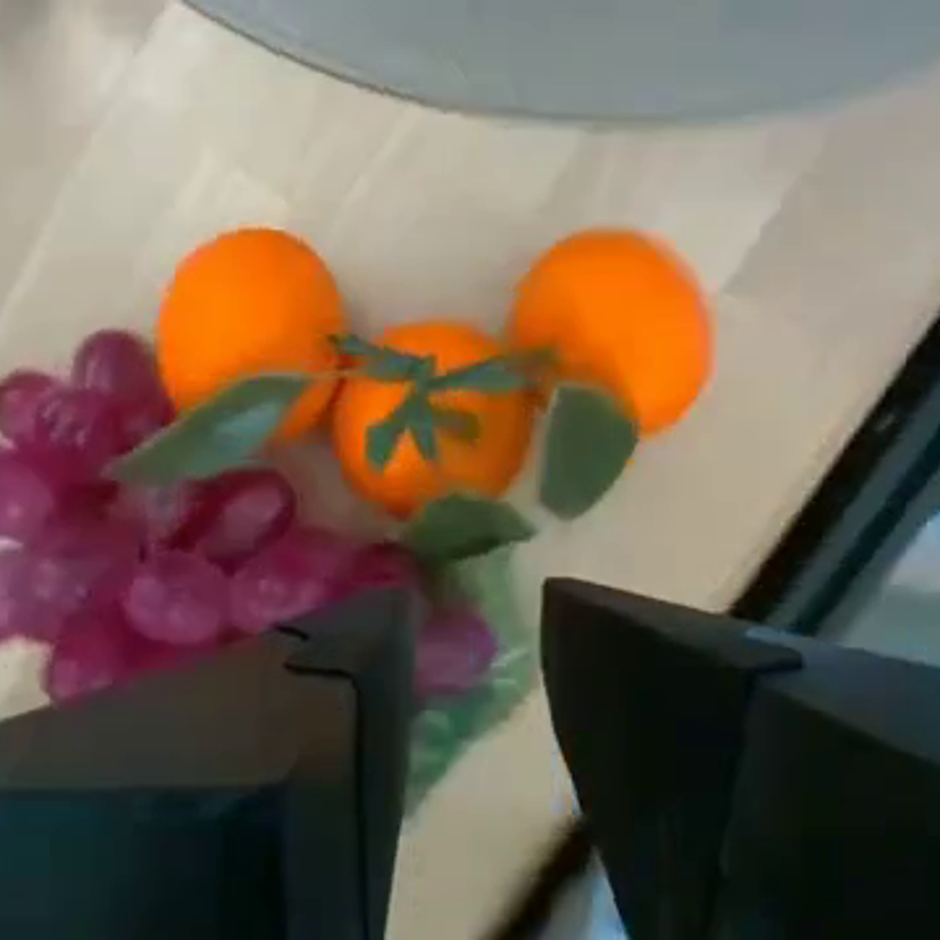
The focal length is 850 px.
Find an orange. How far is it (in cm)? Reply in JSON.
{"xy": [254, 301], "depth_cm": 16.2}
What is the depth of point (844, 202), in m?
0.196
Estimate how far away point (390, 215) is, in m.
0.195
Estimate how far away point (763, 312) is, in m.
0.201
